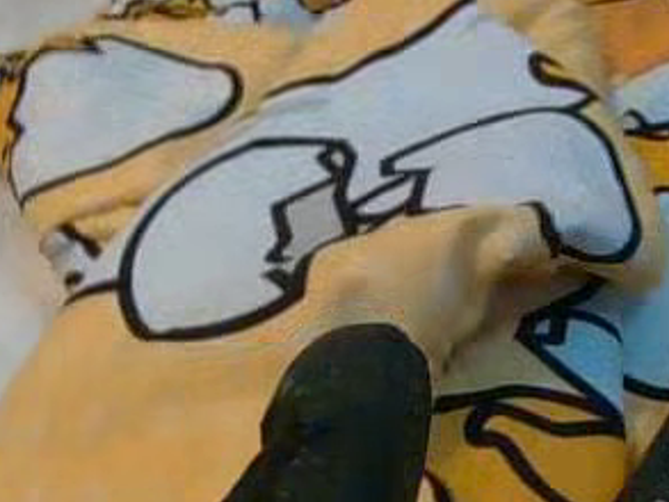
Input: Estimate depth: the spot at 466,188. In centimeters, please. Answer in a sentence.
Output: The spot at 466,188 sits 31.9 cm from the camera.
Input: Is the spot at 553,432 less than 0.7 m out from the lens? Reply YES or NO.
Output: YES
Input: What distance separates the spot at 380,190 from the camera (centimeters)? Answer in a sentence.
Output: In this image, the depth of the spot at 380,190 is roughly 33.8 cm.
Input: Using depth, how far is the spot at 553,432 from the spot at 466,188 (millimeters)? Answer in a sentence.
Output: The spot at 553,432 and the spot at 466,188 are 88 mm apart.
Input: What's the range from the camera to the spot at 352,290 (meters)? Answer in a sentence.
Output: Looking through the camera, the spot at 352,290 is about 0.284 m away.
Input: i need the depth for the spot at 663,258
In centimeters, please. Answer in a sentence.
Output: The spot at 663,258 is at a depth of 33.1 cm.
